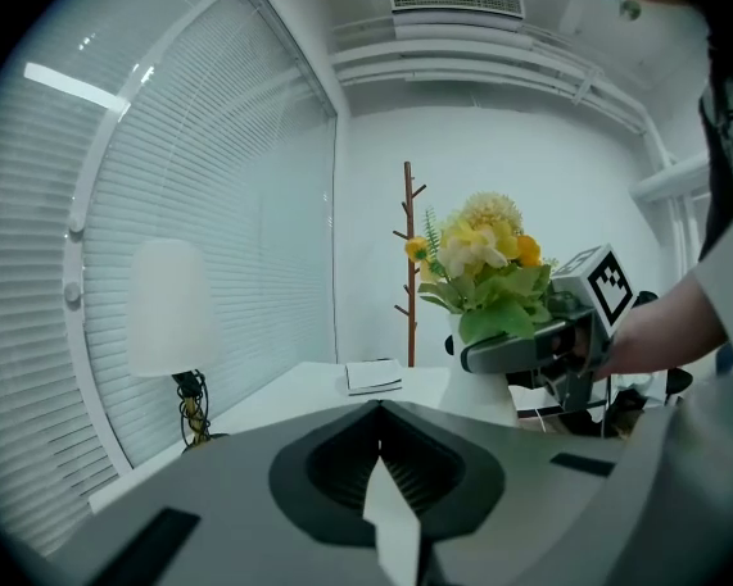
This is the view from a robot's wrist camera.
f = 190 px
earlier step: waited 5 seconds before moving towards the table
Query: Does the spot at (263,421) or the slatted blinds at (220,207) sit farther from the camera?
Result: The slatted blinds at (220,207).
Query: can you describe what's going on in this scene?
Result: a person's arm reaches in from the right with a second gripper, which has a black and white marker cube on it, up against a white vase of yellow and orange flowers. the vase is on a white table, with a white-shaded lamp on the left and a flat white item further back. behind it are blinds, a wooden coat rack and a white wall with pipes near the ceiling.
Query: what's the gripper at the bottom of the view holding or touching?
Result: a thin white piece of something, between its jaws
Query: What's the straight distance from the slatted blinds at (220,207) over to the spot at (238,414)?
Result: 59 centimeters.
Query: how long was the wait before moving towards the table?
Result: 5 seconds
Query: Find the distance between the spot at (416,150) and the camera.
Result: 137 centimeters.
